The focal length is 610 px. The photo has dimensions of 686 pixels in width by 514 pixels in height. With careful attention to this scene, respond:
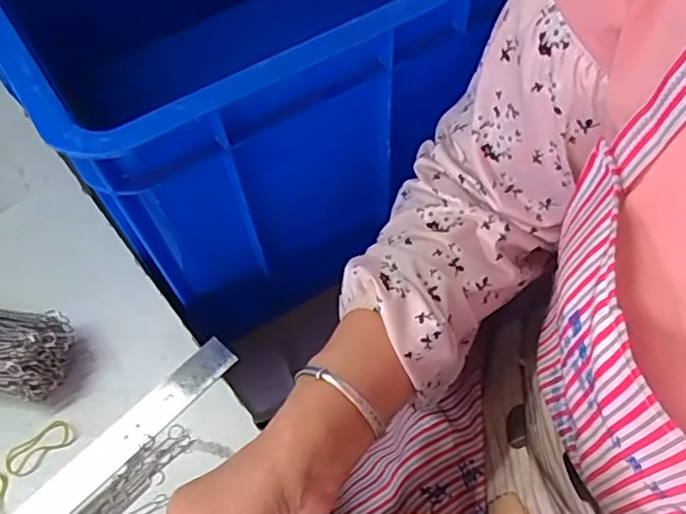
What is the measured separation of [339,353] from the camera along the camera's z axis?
0.326 meters

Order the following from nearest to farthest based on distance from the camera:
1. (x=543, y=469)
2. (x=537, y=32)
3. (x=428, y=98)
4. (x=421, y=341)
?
(x=537, y=32), (x=421, y=341), (x=543, y=469), (x=428, y=98)

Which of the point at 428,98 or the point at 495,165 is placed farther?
the point at 428,98

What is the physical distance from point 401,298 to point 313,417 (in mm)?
80

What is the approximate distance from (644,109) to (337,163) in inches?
9.38

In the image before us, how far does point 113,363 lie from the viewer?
16.87 inches

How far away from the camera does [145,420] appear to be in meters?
0.404

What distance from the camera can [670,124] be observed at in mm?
219

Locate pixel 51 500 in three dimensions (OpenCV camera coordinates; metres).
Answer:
(-0.186, 0.156, 0.378)

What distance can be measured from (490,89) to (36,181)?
38.0cm

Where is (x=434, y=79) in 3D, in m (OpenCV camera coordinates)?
(0.064, -0.117, 0.433)

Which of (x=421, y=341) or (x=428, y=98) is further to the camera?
(x=428, y=98)

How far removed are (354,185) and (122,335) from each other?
20.1cm

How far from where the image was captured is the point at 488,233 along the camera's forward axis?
0.356 metres

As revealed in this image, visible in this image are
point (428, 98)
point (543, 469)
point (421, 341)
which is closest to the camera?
point (421, 341)

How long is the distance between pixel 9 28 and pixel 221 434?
0.876ft

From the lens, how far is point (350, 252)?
52.7 centimetres

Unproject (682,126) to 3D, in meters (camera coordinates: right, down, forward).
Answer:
(0.118, -0.044, 0.214)

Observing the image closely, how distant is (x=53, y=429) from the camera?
0.403 metres

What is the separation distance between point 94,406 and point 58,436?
2.9 cm

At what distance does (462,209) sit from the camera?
35.1 cm

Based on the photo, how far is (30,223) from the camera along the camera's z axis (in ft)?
1.632

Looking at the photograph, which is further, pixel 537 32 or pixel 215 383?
pixel 215 383
